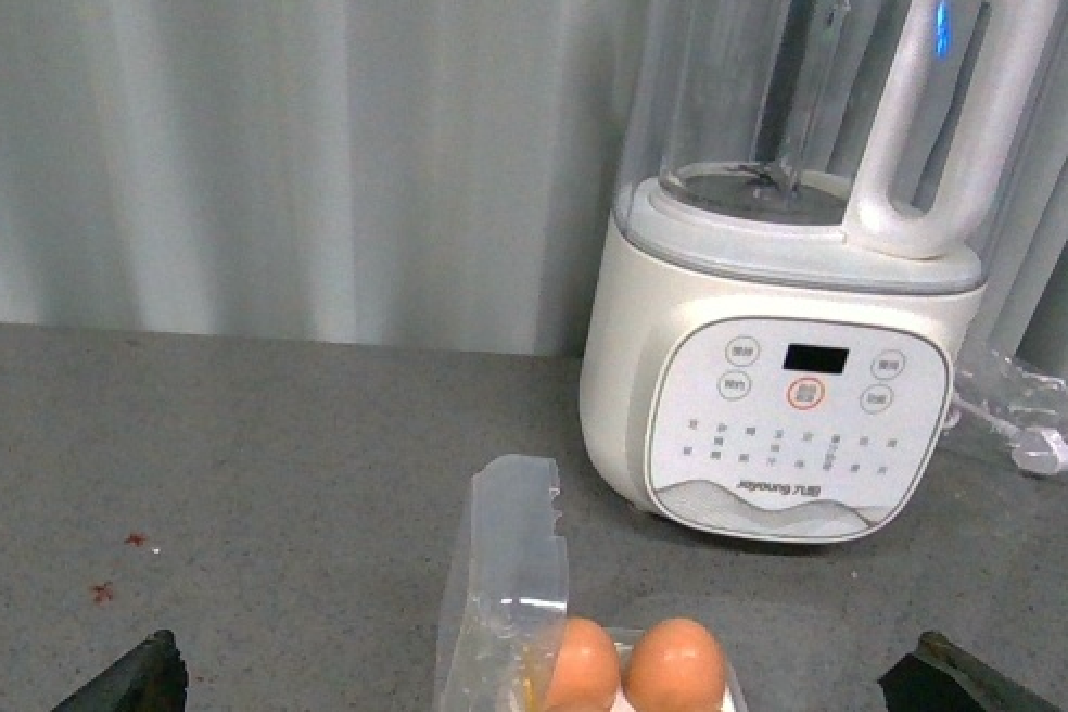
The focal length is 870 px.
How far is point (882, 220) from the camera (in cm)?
44.4
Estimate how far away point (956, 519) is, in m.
0.56
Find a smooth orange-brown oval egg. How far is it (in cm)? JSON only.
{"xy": [674, 674], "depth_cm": 35.0}
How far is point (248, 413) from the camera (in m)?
0.64
